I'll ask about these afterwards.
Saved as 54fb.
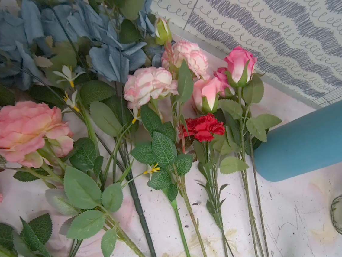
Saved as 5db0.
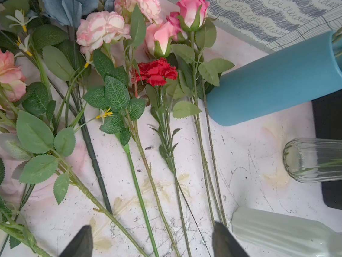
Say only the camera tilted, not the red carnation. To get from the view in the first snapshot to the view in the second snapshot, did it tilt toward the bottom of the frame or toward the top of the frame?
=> Toward the bottom of the frame
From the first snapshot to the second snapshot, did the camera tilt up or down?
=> Down
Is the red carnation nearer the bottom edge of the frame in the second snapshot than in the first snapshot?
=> No
